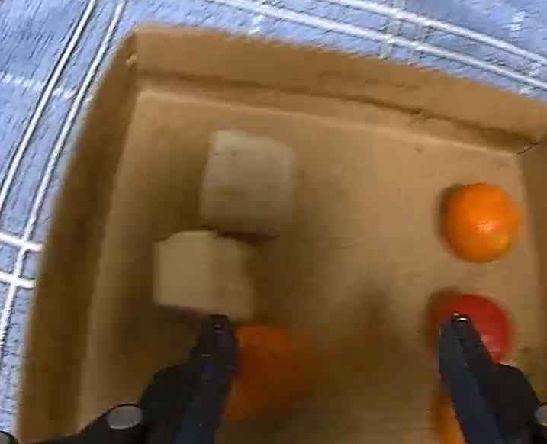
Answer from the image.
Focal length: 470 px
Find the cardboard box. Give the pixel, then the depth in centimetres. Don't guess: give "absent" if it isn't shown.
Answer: (365, 84), 19 cm
